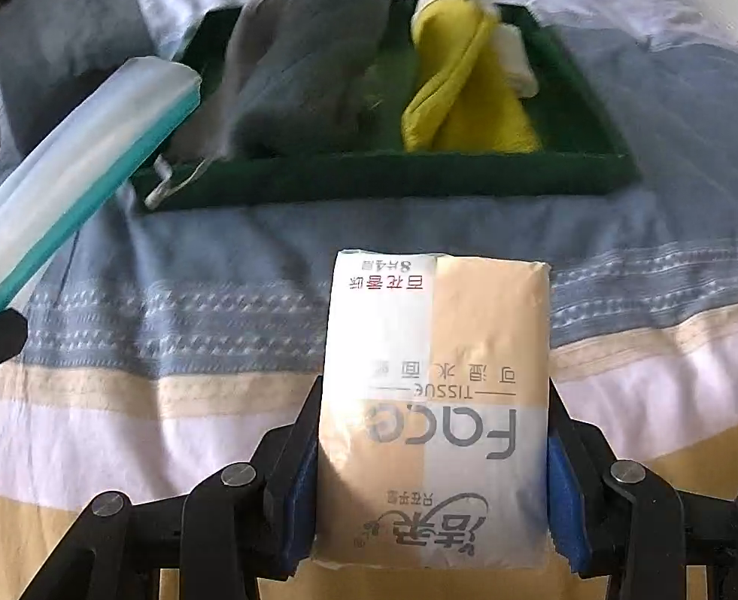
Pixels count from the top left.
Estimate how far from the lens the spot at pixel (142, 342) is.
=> 0.237 m
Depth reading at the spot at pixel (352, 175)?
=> 0.273 m
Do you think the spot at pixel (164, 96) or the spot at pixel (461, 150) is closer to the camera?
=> the spot at pixel (164, 96)
